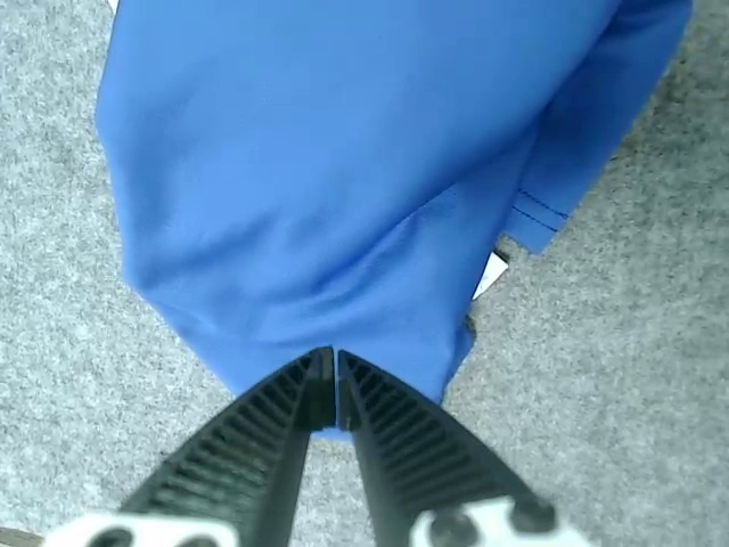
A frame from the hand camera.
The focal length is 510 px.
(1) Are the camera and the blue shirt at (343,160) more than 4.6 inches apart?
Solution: Yep
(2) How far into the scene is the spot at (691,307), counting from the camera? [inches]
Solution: 8.4 inches
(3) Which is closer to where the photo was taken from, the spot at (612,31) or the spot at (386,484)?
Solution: The spot at (386,484)
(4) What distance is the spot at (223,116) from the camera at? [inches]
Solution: 7.1 inches
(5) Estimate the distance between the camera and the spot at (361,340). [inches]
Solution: 8.7 inches
